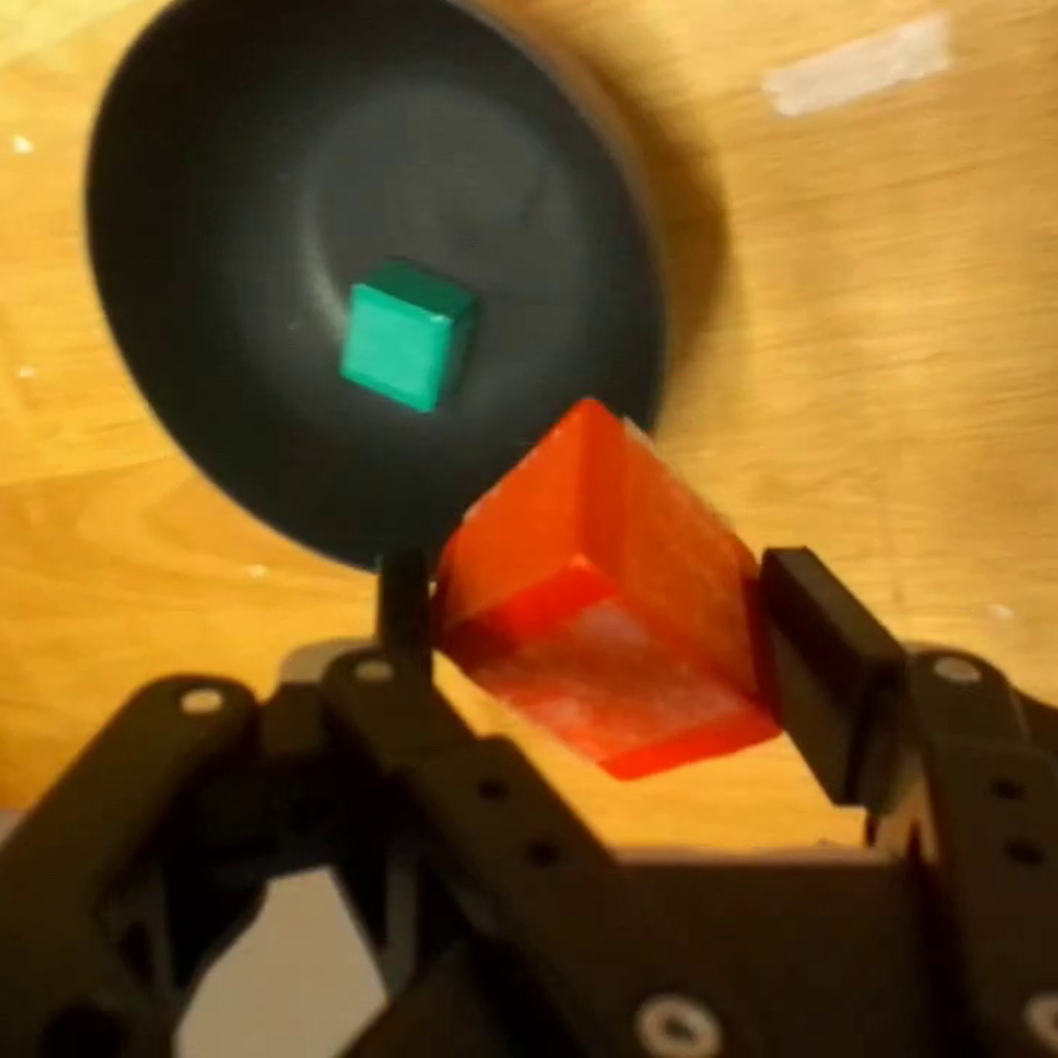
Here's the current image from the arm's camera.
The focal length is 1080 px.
(1) Hey, how wide's the red block at x=613, y=603 (cm)? Round it.
Solution: 5 centimeters
(2) Farther one, the green block at x=406, y=341 or the narrow pale strip?
Solution: the green block
(3) Estimate the distance from the camera to the black bowl. Measure in cm. Round it.
Solution: 35 centimeters
